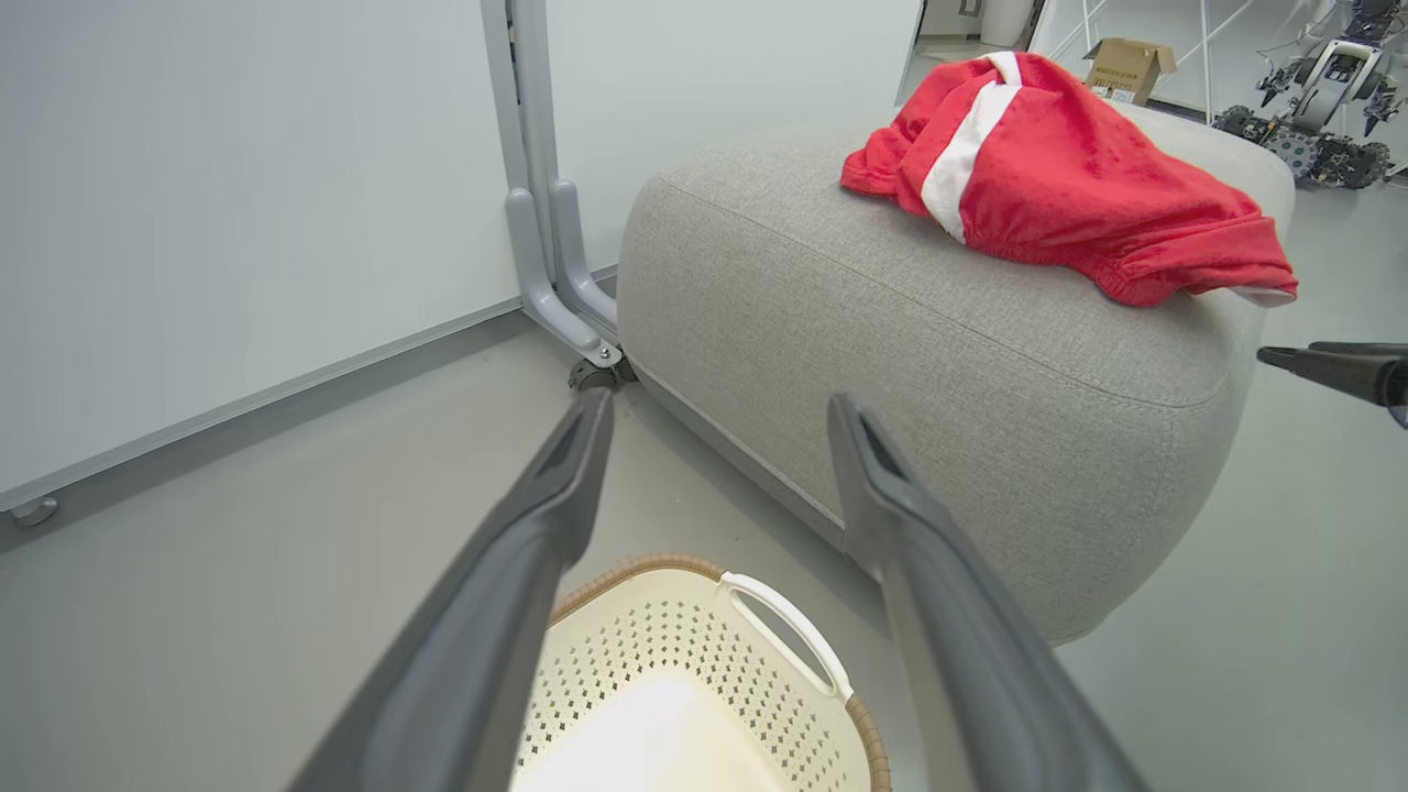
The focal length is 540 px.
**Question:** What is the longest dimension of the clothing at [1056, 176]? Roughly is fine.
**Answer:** About 30 cm.

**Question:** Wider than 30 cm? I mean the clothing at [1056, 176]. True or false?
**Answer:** False.

